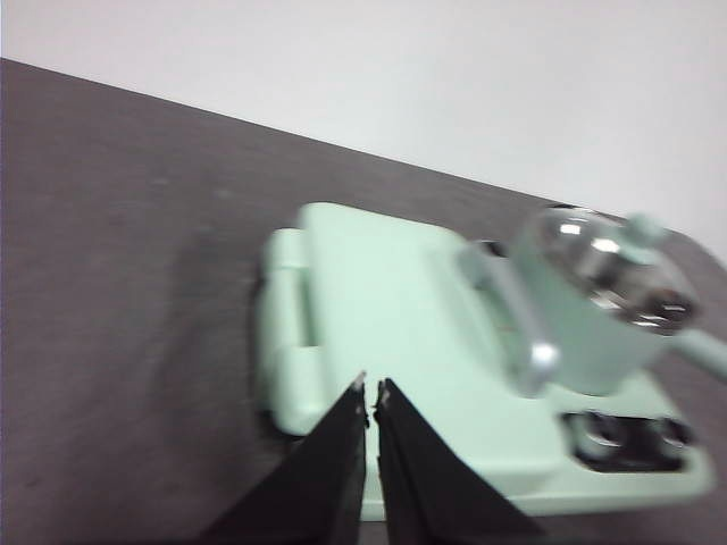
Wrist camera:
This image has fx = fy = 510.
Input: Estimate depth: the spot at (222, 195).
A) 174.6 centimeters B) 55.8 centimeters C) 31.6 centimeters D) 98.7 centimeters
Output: B
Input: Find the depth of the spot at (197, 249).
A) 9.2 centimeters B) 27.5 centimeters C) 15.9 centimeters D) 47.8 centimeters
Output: D
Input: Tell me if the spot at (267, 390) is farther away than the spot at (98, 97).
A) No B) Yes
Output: A
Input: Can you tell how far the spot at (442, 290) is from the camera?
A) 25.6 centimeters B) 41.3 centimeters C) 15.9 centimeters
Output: B
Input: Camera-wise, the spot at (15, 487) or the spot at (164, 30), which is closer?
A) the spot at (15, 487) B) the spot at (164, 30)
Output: A
